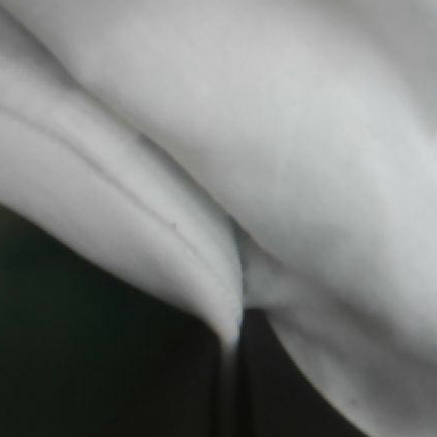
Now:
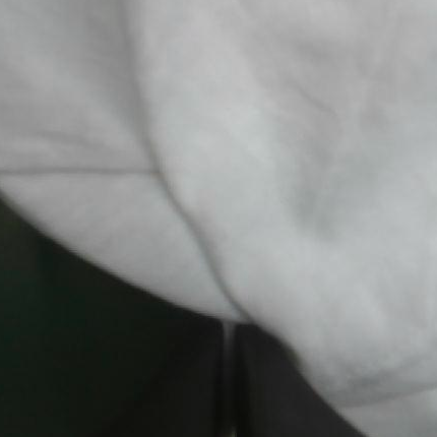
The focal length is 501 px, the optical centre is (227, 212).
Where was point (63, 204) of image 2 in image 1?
out of view
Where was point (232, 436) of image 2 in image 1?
on the gripper
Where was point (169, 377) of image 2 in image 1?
on the gripper
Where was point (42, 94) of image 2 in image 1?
out of view
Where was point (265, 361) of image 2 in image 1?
on the gripper
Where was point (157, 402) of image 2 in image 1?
on the gripper
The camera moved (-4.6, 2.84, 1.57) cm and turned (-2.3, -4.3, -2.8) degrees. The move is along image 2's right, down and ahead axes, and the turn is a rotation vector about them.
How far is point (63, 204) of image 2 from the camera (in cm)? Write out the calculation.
In image 1: out of view, so can't triangulate
Depth ≈ 9.3 cm
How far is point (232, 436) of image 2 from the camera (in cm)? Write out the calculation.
In image 1: it moves with the camera, so can't triangulate
Depth ≈ 11.5 cm
